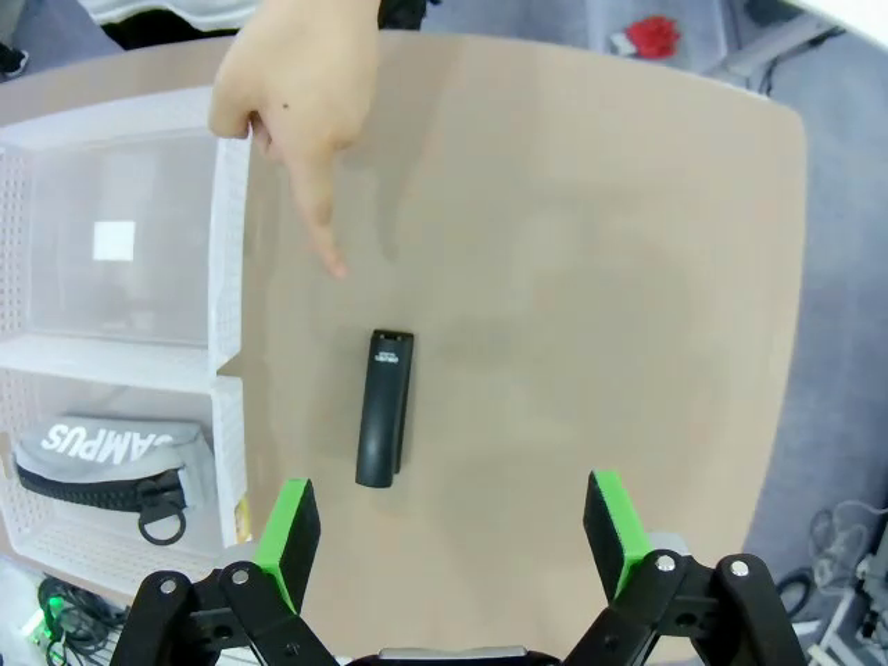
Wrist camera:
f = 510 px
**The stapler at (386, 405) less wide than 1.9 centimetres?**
No

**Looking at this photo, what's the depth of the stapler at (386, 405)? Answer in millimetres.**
Maybe 361 millimetres.

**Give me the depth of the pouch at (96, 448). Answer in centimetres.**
The camera is 37.2 centimetres from the pouch at (96, 448).

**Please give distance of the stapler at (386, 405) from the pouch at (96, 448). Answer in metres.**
My estimate is 0.277 metres.

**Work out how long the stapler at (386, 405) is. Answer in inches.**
It comes to about 4.6 inches.

